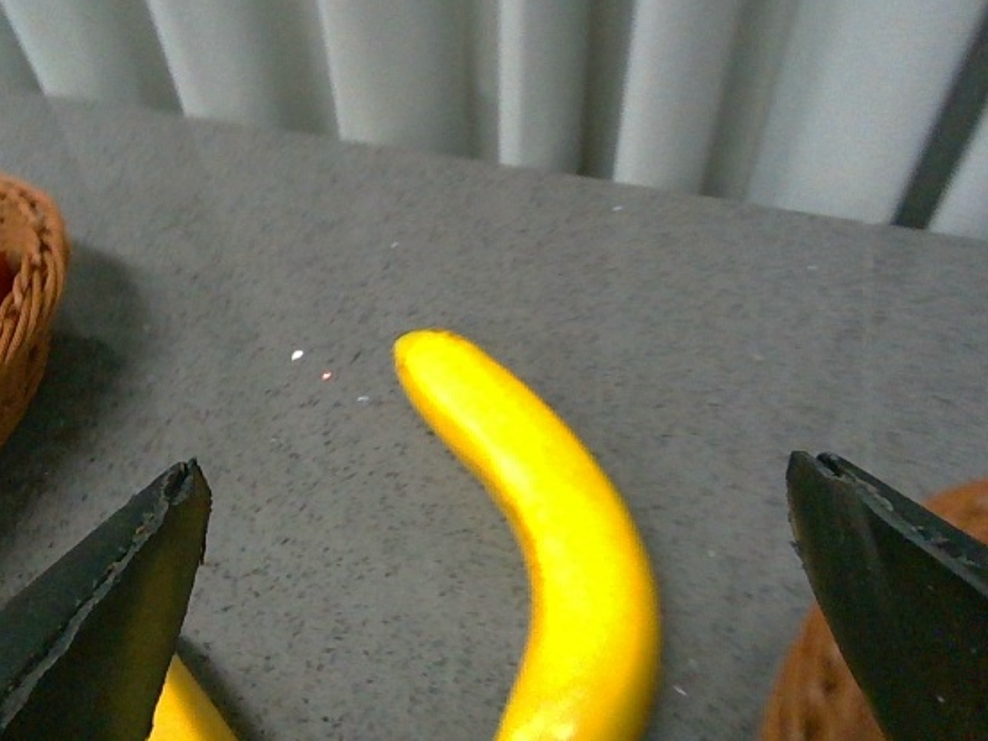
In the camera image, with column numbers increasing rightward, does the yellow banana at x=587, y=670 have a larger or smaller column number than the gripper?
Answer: Larger
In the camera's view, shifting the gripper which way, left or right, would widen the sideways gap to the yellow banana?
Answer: Left
